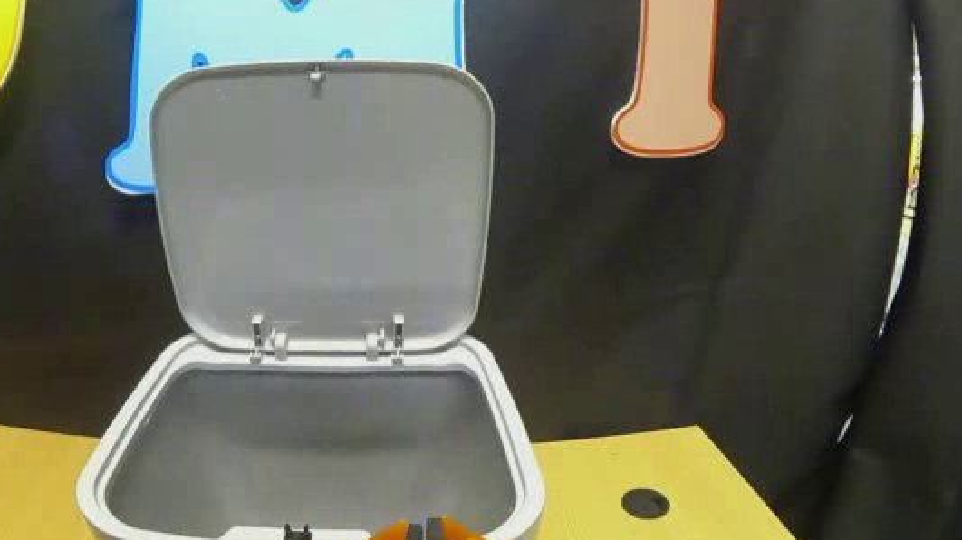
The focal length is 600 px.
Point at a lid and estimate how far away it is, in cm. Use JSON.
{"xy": [317, 151], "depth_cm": 25.6}
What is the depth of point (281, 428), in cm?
34.2
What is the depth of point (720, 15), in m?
0.41
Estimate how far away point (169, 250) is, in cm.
28.4
